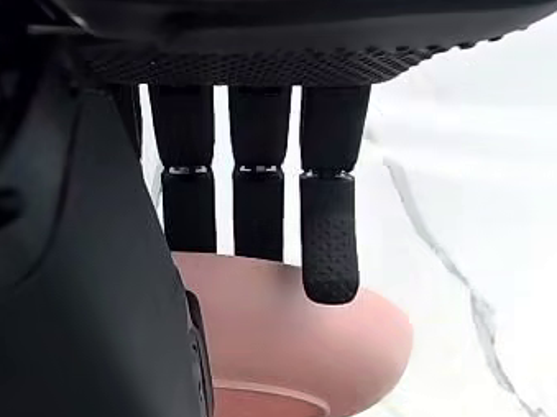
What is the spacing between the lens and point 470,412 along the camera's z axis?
440 millimetres

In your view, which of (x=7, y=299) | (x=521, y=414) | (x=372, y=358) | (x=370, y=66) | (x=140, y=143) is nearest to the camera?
(x=7, y=299)

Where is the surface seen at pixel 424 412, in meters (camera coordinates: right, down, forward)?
(0.121, 0.169, 0.444)

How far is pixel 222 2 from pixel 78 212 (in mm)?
28

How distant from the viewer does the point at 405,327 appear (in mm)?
166

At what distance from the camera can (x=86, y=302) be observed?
0.182 feet

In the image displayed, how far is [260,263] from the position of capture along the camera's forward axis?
0.14 meters

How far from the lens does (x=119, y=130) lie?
0.209 ft

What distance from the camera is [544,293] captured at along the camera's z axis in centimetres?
44.0

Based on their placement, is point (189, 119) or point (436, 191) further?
point (436, 191)

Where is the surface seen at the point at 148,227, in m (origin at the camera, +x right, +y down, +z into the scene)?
(-0.018, 0.003, 0.069)

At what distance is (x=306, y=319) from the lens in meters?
0.14

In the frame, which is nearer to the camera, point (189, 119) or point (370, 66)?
point (370, 66)

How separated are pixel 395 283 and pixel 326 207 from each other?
1.117 feet

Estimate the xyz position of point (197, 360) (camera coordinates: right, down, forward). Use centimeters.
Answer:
(-1.6, 2.9, 9.8)

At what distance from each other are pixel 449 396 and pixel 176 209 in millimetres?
380

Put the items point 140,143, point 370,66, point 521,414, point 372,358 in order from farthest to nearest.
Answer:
1. point 521,414
2. point 372,358
3. point 140,143
4. point 370,66

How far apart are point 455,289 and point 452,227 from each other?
0.175 ft

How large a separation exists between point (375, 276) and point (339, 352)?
31.7 centimetres

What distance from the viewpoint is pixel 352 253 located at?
13.7 cm

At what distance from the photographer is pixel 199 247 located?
14.6cm

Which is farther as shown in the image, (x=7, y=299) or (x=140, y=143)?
(x=140, y=143)

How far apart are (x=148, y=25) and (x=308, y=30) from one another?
0.76 inches
